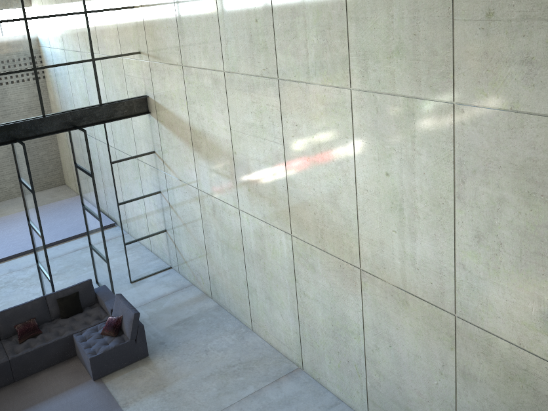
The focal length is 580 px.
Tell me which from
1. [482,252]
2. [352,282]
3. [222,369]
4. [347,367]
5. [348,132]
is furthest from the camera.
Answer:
[222,369]

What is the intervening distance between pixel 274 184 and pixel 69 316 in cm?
472

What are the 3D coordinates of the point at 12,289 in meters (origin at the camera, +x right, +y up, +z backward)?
(-5.60, -1.78, -12.47)

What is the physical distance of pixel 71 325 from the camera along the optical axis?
10.2 metres

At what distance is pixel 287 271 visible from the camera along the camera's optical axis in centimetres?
881

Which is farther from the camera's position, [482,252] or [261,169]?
[261,169]

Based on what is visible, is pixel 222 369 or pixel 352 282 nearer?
pixel 352 282

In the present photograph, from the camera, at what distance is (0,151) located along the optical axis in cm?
1737

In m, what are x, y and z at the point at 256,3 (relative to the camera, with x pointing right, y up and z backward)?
(-0.23, 2.70, -7.46)

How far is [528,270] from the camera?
536 centimetres

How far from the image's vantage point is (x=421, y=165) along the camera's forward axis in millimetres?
5993

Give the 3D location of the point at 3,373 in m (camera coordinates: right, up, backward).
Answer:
(-4.29, -2.64, -9.40)

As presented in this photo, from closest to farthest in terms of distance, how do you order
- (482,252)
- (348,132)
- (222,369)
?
1. (482,252)
2. (348,132)
3. (222,369)

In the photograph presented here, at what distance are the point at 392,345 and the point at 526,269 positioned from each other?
2374 mm

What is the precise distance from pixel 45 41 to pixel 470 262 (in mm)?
8088

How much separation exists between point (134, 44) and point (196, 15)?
8.42 ft

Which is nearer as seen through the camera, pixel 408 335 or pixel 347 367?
pixel 408 335

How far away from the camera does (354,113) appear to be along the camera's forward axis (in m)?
6.57

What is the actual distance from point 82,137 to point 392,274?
6518mm

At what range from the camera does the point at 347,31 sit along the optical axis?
246 inches

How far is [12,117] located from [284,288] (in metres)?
5.64

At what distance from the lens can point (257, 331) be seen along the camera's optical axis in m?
10.2

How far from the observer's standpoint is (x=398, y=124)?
19.9ft
